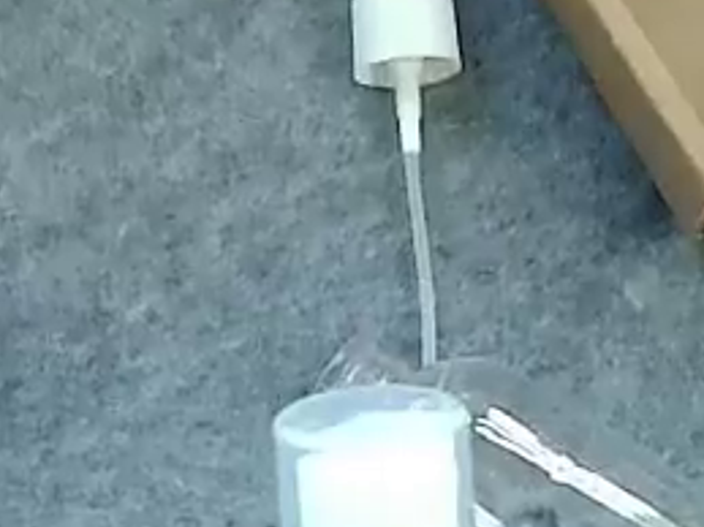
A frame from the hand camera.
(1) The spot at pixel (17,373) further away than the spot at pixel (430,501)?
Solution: Yes.
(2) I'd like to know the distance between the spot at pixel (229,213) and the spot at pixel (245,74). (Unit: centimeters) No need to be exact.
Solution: 3
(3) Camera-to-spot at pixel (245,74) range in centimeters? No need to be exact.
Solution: 29
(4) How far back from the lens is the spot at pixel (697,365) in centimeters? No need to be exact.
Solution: 26
